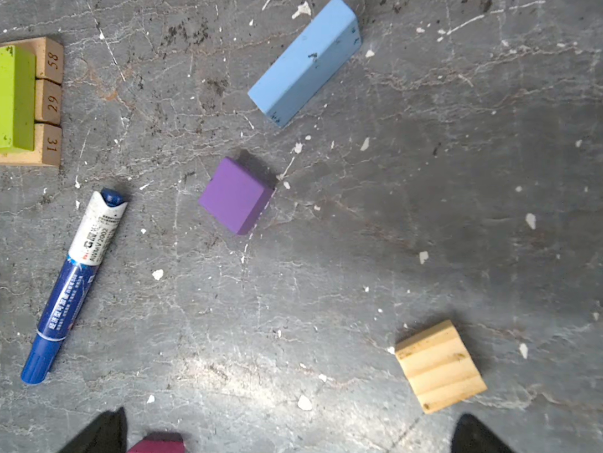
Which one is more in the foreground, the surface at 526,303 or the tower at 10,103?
The surface at 526,303.

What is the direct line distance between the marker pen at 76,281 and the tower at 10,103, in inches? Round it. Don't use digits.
Four inches.

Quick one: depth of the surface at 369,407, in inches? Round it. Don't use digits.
Eight inches.

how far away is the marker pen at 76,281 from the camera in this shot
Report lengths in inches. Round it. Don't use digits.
Nine inches.

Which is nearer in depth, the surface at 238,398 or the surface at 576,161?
The surface at 576,161.

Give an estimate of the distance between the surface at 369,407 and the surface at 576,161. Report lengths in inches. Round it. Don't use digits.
Six inches.

